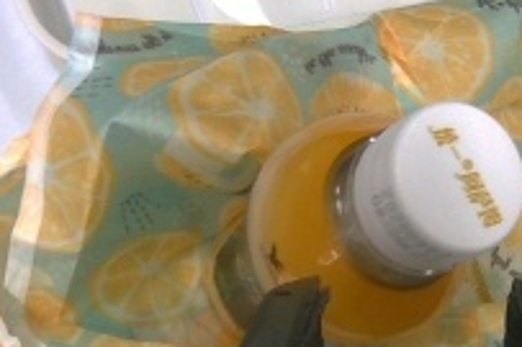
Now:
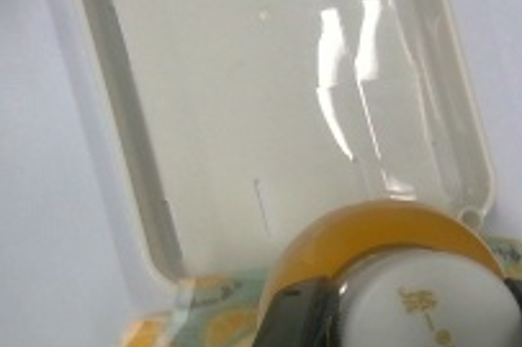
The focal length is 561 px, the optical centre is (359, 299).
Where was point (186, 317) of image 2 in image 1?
[92, 64]
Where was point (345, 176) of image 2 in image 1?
out of view
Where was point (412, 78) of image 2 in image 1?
out of view
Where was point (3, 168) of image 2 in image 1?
out of view
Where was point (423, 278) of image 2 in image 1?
moved
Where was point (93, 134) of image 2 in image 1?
out of view
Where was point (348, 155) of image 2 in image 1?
out of view
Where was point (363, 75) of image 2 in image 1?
out of view
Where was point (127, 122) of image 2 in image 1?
out of view
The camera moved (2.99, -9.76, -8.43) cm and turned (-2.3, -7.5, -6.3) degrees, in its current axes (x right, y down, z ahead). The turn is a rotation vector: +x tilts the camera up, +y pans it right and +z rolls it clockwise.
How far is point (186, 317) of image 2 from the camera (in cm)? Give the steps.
In image 1: (92, 64)
Lens distortion: small
Corrected for the turn = (92, 64) rotated by (2.3, 7.5, 6.3) degrees = (200, 26)
Shift in y = 26 - 317 = -291 px
Pixels from centre = 26 - 299 = -273 px
Depth = (focal length * move down - pixels from centre * move ahead) / shift = (561 * (-9.76) - (-273) * (-8.43)) / (-291) = (-5475.36 - 2301.39) / (-291) = -7776.75 / (-291) = 26.7 cm
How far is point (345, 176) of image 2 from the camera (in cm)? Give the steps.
In image 1: out of view, so can't triangulate
Depth ≈ 35.1 cm
